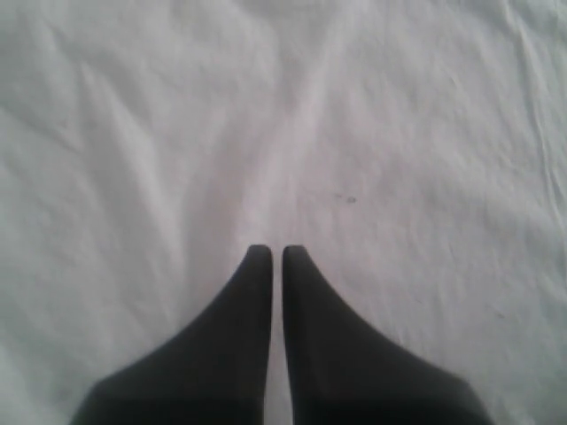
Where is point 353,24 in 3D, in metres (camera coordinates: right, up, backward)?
(0.037, 0.087, -0.226)

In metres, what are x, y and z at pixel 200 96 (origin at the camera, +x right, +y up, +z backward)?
(-0.037, 0.044, -0.199)

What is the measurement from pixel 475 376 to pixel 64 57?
0.262m

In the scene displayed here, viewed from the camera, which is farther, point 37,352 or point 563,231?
point 563,231

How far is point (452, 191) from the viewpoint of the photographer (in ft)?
0.801

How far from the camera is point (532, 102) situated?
10.44 inches

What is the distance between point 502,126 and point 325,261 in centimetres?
13.5

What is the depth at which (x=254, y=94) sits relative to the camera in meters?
0.207

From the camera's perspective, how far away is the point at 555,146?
10.65 inches

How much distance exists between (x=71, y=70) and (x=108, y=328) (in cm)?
10.8

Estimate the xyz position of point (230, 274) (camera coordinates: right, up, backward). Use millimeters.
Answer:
(-24, -37, -201)

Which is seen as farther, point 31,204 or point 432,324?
point 432,324

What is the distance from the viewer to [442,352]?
240 millimetres

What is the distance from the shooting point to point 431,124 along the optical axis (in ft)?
0.789

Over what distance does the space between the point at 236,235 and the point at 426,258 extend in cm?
10.7

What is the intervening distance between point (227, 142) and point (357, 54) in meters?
0.084

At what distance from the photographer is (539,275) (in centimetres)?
26.4

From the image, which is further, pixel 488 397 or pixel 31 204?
pixel 488 397

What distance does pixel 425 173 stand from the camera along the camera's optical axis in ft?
0.783

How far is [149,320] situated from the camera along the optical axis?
0.620ft

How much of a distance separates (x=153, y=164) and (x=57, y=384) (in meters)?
0.097
